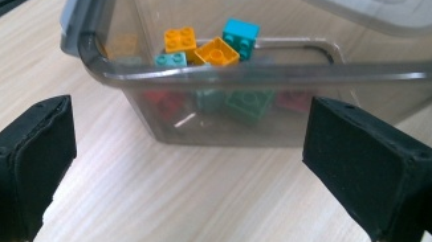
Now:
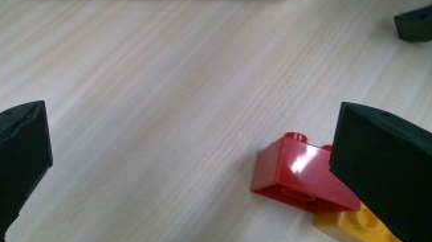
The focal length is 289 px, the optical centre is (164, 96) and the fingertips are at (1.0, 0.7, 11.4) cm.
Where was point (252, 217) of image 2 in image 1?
out of view
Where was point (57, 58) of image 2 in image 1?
[192, 195]
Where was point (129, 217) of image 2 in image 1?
out of view
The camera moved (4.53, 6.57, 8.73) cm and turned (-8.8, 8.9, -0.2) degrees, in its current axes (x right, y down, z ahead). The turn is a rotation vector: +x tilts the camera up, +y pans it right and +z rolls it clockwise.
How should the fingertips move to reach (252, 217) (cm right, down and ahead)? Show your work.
In image 1: out of view, so can't triangulate
Estimated depth: about 13.1 cm
Right of the camera = (x - centre x) * depth / focal length = (252 - 164) * 13.1 / 289 = 4.0 cm
Down from the camera = (y - centre y) * depth / focal length = (217 - 96) * 13.1 / 289 = 5.5 cm
From the fingertips = (right, down, depth) - fingertips = (4.0, 5.5, 13.1) - (1.0, 0.7, 11.4) = (3.0, 4.8, 1.7) cm
Between the fingers? no
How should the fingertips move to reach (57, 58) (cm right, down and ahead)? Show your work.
In image 1: (192, 195)
Lens distortion: small
Without the rotation = (192, 195) rotated by (8.8, -8.9, 0.2) degrees = (146, 147)
Shift in x = 146 - 57 = 89 px
Pixels from centre = 146 - 164 = -18 px
Depth = (focal length * move right - pixels from centre * move ahead) / shift = (289 * 4.53 - (-18) * 8.73) / 89 = (1309.17 - (-157.14)) / 89 = 1466.31 / 89 = 16.5 cm
Right of the camera = (x - centre x) * depth / focal length = (57 - 164) * 16.5 / 289 = -6.1 cm
Down from the camera = (y - centre y) * depth / focal length = (58 - 96) * 16.5 / 289 = -2.2 cm
From the fingertips = (right, down, depth) - fingertips = (-6.1, -2.2, 16.5) - (1.0, 0.7, 11.4) = (-7.1, -2.9, 5.1) cm
Between the fingers? no
